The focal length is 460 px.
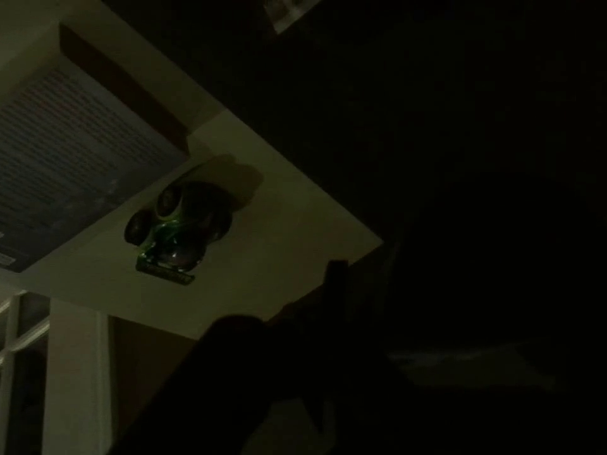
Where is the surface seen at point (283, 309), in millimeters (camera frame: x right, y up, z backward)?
(-25, -105, -590)

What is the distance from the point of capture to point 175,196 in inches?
15.00

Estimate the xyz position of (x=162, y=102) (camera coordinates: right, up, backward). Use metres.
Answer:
(-0.099, 0.089, -0.337)

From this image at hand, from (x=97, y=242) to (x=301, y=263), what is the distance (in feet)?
0.674

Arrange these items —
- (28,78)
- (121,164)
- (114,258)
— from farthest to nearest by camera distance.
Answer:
(114,258)
(121,164)
(28,78)

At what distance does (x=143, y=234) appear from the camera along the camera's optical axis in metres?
0.396

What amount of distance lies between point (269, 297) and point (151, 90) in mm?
300

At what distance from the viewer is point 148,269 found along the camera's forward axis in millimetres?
412

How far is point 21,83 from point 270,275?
313 millimetres

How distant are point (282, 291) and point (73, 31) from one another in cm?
35.0

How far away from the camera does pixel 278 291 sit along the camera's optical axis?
1.824 ft

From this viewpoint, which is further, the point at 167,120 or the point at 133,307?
the point at 133,307

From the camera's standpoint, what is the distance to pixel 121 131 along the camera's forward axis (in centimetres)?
31.0

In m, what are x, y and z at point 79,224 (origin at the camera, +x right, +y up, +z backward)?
(-0.165, 0.003, -0.358)

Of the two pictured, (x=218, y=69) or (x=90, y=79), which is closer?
(x=90, y=79)

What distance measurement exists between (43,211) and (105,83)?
11.2 centimetres

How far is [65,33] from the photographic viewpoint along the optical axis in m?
0.281

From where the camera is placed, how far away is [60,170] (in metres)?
0.319

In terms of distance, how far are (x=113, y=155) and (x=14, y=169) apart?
5.8 centimetres

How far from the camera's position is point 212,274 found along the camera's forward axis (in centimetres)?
50.1

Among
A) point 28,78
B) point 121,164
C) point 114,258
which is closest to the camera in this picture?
point 28,78

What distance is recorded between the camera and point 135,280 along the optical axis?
1.576 feet

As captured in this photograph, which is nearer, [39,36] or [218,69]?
[39,36]
